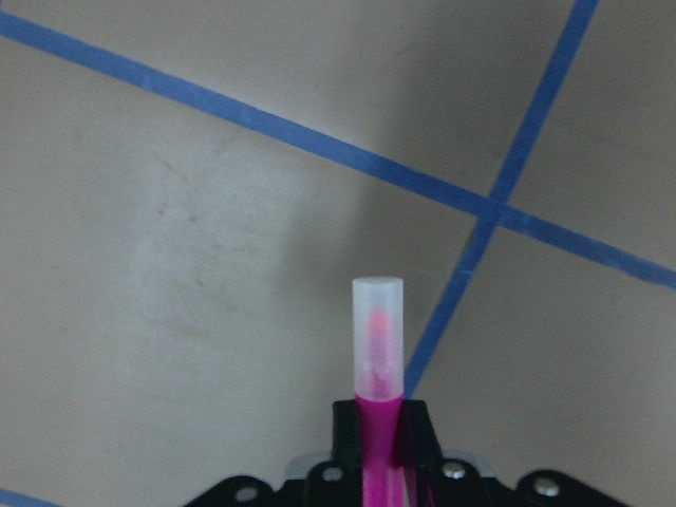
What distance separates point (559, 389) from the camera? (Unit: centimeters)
Roughly 27 cm.
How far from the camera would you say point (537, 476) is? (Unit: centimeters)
Around 11 cm.
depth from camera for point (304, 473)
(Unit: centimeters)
It's about 11 cm away.
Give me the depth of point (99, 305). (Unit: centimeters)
Roughly 24 cm from the viewpoint.
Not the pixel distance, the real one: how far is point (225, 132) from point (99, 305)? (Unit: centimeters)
Roughly 11 cm in a straight line.
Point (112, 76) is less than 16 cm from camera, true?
no
